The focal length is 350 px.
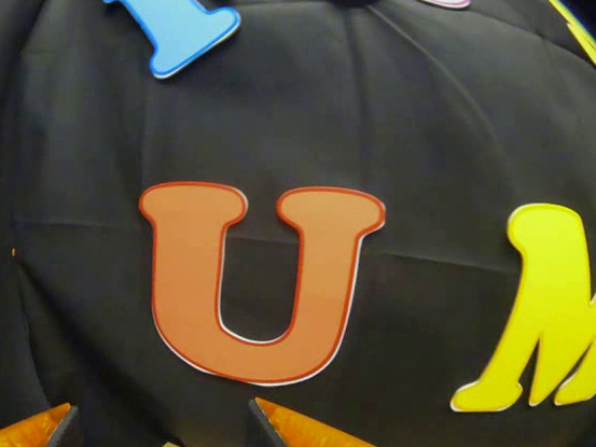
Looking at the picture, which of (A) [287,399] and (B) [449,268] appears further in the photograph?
(A) [287,399]

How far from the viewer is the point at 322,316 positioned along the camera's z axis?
39.0 cm

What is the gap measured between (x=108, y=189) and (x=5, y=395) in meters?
0.515

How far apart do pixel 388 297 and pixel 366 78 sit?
0.284 metres

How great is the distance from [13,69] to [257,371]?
2.365 feet

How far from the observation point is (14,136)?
16.99 inches

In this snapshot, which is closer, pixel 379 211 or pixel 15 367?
pixel 379 211

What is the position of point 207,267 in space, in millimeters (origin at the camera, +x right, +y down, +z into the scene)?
(-111, 62, 412)

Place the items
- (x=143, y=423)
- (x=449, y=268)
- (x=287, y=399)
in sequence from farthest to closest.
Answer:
(x=143, y=423) > (x=287, y=399) > (x=449, y=268)

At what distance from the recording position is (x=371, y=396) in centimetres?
37.7

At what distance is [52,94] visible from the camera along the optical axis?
16.99 inches

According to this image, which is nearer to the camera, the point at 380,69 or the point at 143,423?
the point at 380,69

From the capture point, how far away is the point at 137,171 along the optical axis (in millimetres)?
429

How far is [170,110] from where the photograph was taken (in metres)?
0.420

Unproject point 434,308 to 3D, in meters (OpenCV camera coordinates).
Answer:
(0.163, 0.098, 0.361)

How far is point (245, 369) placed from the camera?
40.7 centimetres

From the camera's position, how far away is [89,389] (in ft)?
1.585

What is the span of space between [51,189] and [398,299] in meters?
0.521

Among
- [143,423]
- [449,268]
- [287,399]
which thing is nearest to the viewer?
[449,268]

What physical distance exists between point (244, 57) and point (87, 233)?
0.362m

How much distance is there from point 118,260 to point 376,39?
19.48 inches

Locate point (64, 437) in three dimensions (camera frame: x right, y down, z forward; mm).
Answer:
(-78, 91, 81)

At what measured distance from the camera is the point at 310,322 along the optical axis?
392 millimetres
